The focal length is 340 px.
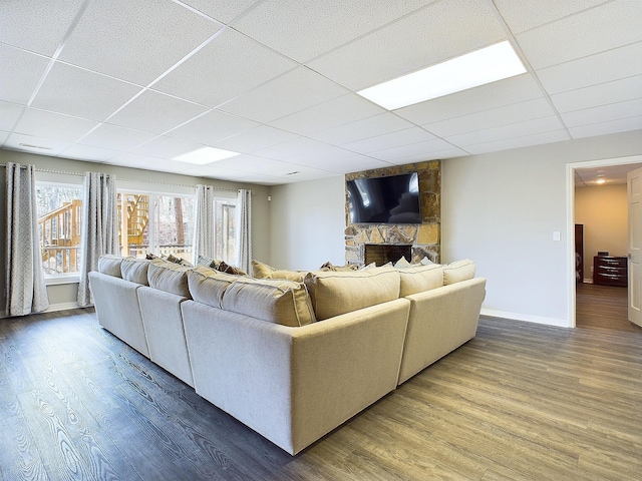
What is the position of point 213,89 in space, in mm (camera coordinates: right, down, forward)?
(-853, -1194, 2652)

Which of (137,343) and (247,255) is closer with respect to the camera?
(137,343)

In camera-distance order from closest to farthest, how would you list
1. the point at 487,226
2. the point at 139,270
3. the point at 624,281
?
the point at 139,270 → the point at 487,226 → the point at 624,281

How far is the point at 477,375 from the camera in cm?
277

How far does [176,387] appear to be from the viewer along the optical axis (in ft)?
8.43

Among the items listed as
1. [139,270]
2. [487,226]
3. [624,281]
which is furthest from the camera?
[624,281]

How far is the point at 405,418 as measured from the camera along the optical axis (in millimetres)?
2127

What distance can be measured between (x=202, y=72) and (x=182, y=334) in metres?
1.88

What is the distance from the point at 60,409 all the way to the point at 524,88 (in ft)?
13.6

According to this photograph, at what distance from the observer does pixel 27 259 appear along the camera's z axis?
4.75 meters

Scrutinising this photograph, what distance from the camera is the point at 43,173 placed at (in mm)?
4996

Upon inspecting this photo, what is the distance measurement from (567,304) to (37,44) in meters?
5.67

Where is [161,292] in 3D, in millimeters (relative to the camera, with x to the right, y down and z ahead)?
(-1303, 421, 2730)

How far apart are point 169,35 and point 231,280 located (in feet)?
4.94

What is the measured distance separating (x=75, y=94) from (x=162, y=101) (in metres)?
0.66

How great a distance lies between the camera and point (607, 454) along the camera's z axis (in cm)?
178

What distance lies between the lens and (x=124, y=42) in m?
2.01

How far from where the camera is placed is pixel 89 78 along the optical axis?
97.3 inches

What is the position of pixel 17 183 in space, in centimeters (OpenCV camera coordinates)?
(-419, -78, 463)

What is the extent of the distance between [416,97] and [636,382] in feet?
9.37

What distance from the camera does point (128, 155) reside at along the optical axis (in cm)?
489

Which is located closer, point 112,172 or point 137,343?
point 137,343
